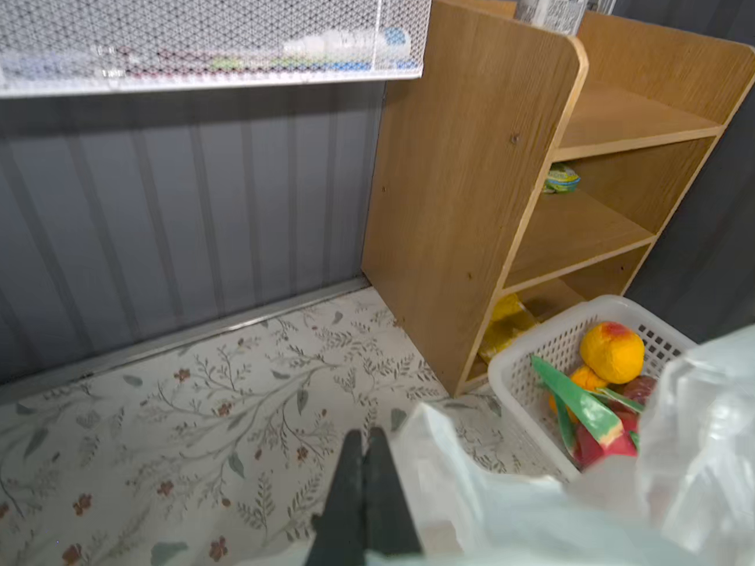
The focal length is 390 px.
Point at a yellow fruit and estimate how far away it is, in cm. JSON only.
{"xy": [612, 349], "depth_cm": 46.1}
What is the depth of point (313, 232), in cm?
60.0
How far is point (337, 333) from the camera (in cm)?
57.1
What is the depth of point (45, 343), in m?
0.486
